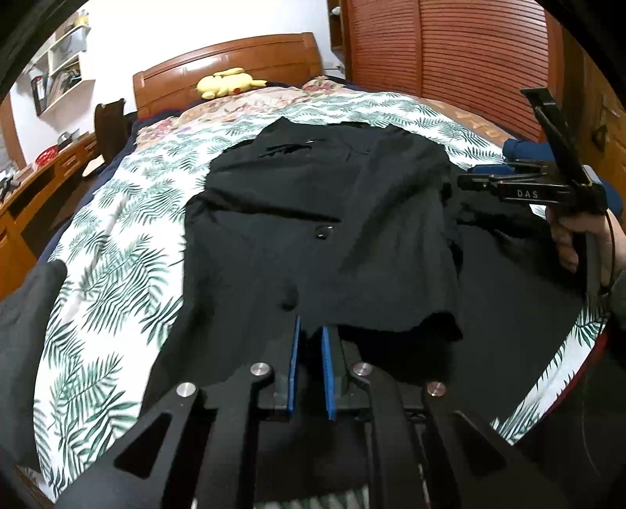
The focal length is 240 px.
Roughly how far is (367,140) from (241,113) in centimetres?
87.6

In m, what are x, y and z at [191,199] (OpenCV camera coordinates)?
(-0.177, -0.090, 0.314)

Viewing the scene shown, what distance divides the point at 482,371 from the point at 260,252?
22.3cm

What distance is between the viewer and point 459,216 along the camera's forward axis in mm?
235

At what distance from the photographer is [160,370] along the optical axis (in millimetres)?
127

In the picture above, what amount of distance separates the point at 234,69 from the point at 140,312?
5.740ft

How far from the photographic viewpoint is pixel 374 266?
0.163 m

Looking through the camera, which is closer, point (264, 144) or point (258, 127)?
point (264, 144)

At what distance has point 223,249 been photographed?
24.3cm

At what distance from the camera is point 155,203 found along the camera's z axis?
37.1 cm

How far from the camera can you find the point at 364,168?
34.1cm

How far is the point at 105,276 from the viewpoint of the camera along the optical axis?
0.253 meters

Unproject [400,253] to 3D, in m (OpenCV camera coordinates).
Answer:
(0.068, -0.005, 0.173)

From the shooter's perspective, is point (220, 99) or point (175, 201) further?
point (220, 99)

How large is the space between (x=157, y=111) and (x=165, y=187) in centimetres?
146.9

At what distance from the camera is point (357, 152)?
43.1 cm

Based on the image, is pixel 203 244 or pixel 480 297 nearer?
pixel 480 297
